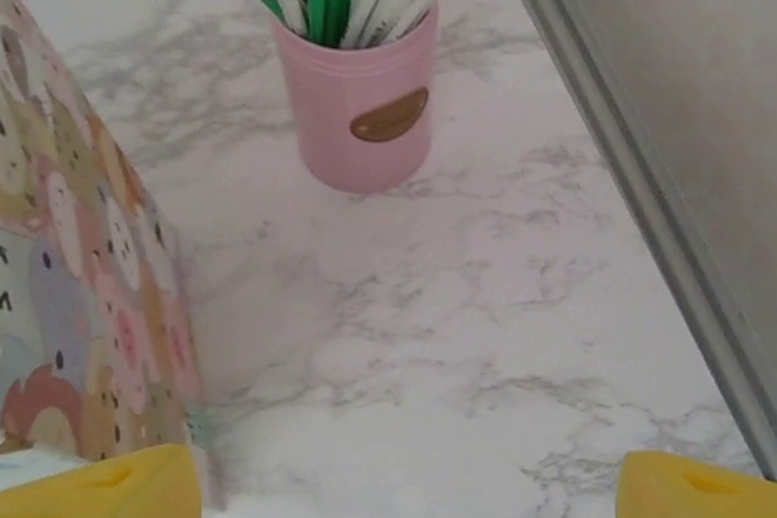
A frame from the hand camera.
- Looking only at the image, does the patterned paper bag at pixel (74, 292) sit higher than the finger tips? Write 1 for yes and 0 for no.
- 1
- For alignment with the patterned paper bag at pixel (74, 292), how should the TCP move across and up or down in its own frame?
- 124 mm left, 50 mm down
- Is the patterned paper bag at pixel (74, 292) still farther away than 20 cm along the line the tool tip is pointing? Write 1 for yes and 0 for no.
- 0
